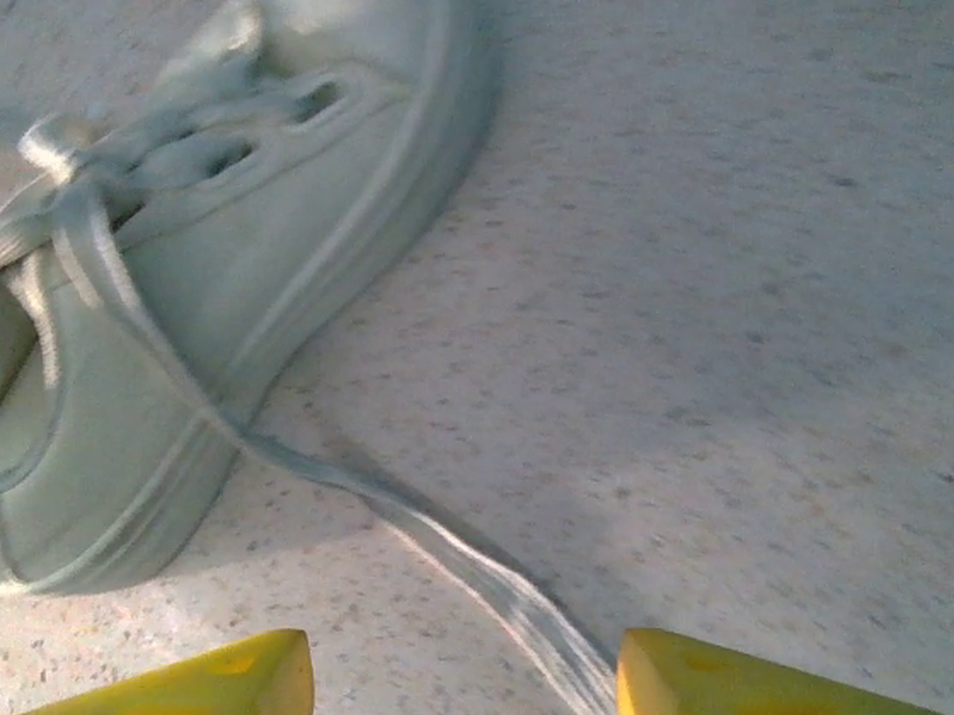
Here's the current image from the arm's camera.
Measured at the fingertips, my distance to the shoe @ [116, 322] is 0.13 metres.
